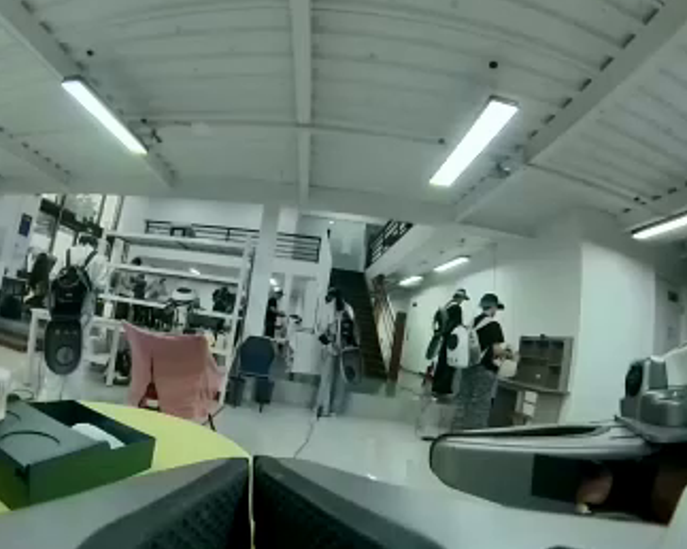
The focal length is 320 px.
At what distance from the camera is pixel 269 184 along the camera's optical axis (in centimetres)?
442.6

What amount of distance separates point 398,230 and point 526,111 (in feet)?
9.879

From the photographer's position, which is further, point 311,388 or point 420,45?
point 311,388

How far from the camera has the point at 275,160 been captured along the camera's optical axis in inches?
151.48

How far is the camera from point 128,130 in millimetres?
2501

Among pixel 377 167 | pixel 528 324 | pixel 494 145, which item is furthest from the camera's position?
pixel 528 324

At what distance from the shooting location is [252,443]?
7.819 feet

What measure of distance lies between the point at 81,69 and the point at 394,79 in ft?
8.819

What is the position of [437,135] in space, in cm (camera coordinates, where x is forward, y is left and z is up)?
(318.2, -95.7, 136.1)

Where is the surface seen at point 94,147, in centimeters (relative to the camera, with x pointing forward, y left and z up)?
(327.8, 312.5, 178.1)

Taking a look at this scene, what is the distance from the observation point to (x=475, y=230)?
4.986 metres

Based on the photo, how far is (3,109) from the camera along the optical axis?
2.158 m

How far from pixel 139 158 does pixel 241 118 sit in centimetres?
169.0

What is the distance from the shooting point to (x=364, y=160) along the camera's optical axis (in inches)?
148.84

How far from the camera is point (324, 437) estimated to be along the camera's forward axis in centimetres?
295.0

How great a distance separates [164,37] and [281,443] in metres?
3.435

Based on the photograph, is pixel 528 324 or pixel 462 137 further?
pixel 528 324

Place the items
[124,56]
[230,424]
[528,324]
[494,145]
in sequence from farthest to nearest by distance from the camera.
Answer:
1. [528,324]
2. [494,145]
3. [230,424]
4. [124,56]

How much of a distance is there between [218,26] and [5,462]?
8.706ft

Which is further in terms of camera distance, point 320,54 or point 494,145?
point 494,145

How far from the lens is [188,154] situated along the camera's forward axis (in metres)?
3.671

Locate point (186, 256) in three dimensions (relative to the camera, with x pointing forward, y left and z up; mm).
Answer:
(4003, 2101, 277)

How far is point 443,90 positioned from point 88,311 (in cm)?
342.1
